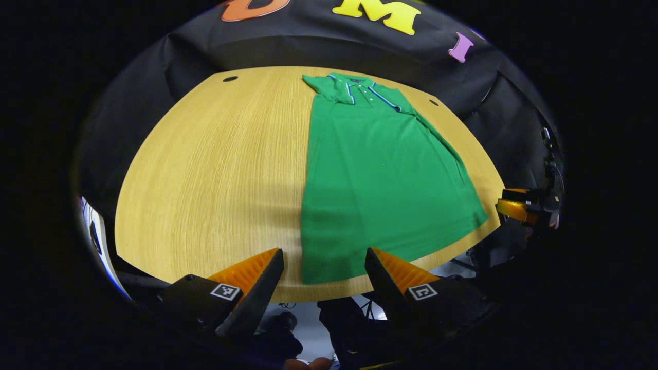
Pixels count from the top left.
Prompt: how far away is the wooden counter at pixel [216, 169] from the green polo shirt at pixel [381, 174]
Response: about 9.4 inches

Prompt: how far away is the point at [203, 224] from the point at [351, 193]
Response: about 7.6 inches

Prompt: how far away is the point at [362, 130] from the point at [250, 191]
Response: about 8.8 inches

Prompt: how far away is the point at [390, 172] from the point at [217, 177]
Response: about 9.9 inches

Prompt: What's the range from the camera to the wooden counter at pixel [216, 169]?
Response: about 7.5 inches

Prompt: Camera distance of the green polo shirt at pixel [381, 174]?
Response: about 9.1 inches

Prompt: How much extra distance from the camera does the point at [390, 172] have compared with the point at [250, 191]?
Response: about 2.1 inches

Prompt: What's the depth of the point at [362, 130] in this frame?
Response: about 11.0 inches

